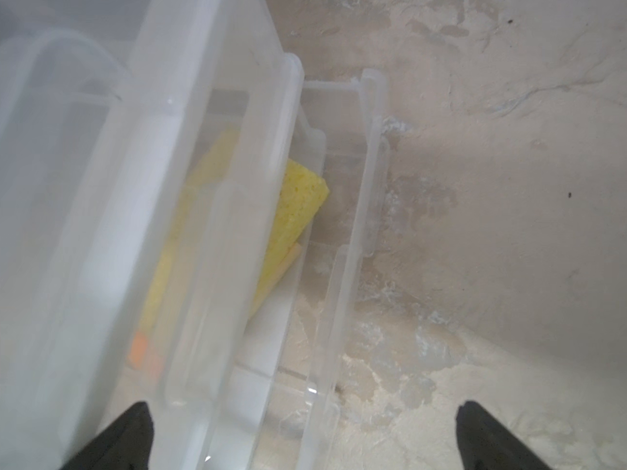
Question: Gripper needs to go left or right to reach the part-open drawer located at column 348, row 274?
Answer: right

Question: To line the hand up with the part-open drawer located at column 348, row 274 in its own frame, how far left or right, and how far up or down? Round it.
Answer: right by 1 in, down by 1 in

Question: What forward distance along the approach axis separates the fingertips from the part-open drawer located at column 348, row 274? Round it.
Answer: 5 in

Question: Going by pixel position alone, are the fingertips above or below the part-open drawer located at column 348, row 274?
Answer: below

